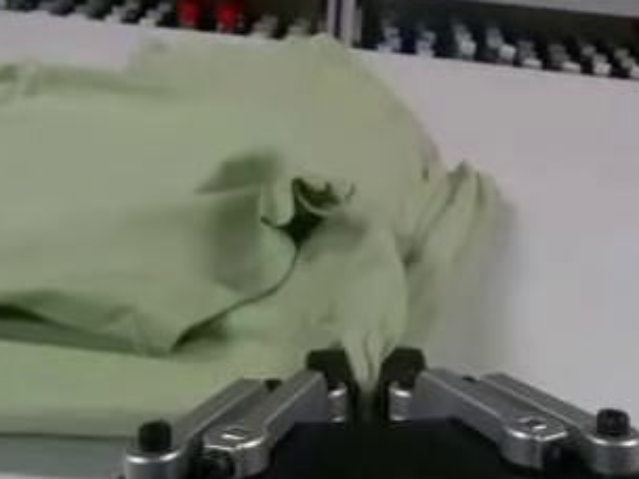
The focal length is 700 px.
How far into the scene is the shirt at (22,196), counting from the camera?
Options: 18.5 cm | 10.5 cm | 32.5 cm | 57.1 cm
32.5 cm
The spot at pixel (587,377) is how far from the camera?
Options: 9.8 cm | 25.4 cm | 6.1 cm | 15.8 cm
25.4 cm
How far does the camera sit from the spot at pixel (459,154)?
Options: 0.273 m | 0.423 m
0.423 m
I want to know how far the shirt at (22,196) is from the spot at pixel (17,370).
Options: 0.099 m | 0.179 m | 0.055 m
0.099 m
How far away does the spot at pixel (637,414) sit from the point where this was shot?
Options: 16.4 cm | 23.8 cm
23.8 cm
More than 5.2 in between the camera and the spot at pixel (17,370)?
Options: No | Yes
Yes
